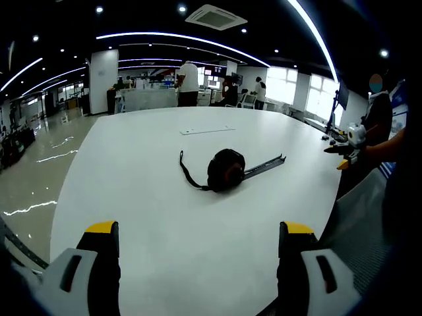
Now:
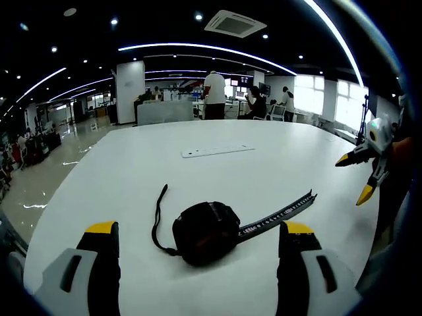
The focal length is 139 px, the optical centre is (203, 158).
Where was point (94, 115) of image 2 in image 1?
[65, 107]
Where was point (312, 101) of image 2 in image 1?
[284, 92]
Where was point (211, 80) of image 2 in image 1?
[186, 69]
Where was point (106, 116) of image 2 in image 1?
[77, 108]
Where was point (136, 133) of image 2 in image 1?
[128, 118]
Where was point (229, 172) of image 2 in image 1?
[221, 144]
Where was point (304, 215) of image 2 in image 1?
[279, 169]
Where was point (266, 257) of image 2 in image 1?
[261, 187]
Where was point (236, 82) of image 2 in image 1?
[209, 72]
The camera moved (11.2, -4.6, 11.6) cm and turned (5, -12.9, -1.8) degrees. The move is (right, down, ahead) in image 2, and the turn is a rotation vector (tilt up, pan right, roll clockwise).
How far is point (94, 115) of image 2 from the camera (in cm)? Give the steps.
Same point in image 1: (65, 107)
Lens distortion: too large to triangulate
Depth: about 401.4 cm
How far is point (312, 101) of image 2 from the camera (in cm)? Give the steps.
Same point in image 1: (284, 92)
Lens distortion: too large to triangulate
Depth: about 377.8 cm
